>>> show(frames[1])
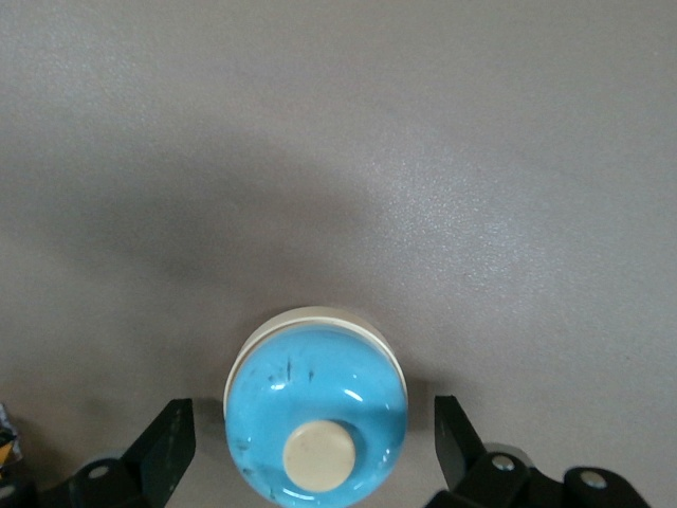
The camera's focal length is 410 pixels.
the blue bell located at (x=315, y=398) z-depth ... 117 mm
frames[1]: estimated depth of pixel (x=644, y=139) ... 147 mm
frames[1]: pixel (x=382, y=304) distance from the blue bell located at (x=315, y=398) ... 46 mm
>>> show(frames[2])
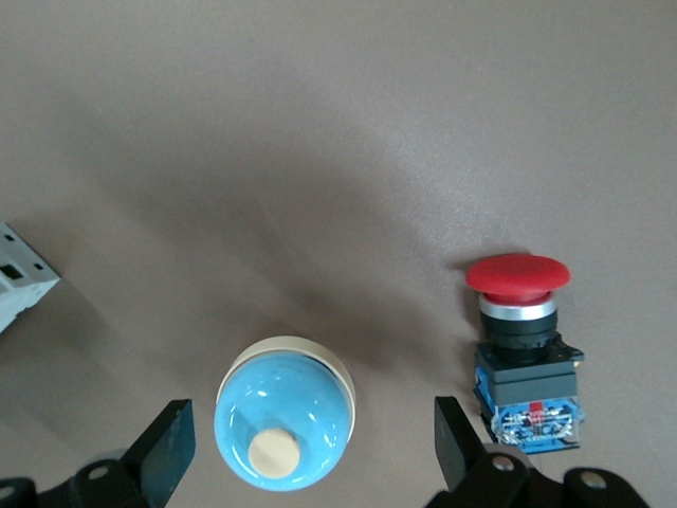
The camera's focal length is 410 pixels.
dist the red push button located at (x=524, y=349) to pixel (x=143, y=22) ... 203 mm
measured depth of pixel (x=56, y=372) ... 197 mm
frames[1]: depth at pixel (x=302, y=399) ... 117 mm
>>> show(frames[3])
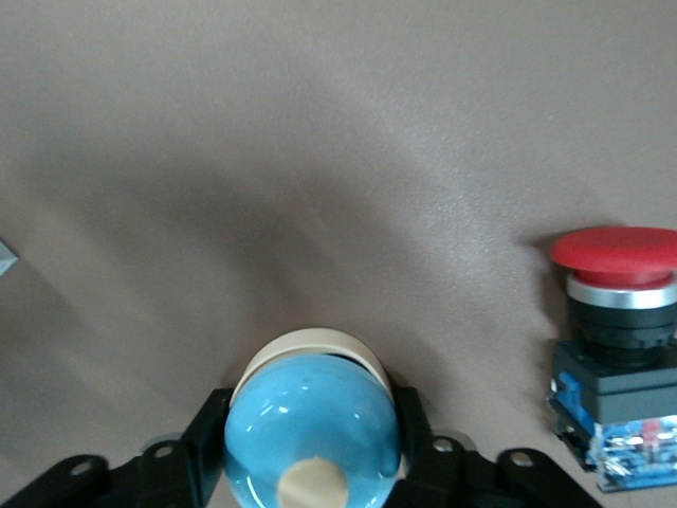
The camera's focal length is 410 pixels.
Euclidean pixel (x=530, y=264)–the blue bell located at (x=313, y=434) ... 92 mm
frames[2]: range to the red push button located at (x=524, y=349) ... 158 mm
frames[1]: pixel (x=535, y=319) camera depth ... 152 mm
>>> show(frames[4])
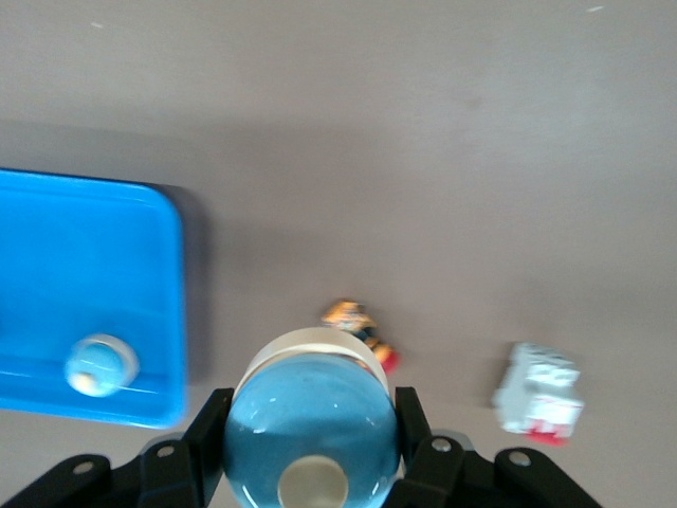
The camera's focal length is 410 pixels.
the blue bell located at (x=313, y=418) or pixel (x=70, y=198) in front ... The blue bell located at (x=313, y=418)
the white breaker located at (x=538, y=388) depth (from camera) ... 358 mm
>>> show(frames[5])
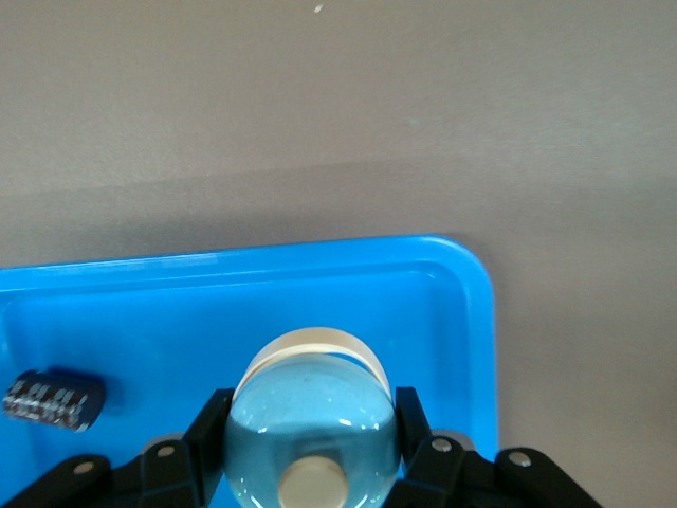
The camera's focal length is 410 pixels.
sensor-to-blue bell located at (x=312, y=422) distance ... 118 mm
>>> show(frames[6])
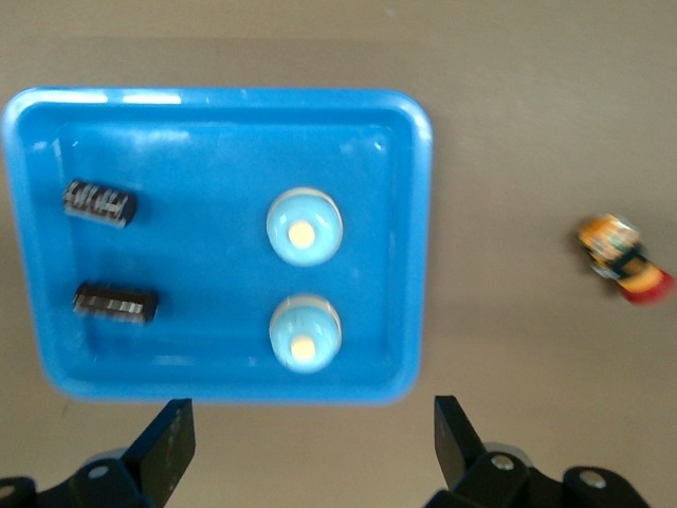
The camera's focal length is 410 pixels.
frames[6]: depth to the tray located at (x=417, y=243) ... 337 mm
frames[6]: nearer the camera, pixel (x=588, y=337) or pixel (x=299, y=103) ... Pixel (x=299, y=103)
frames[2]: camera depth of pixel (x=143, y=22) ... 168 mm
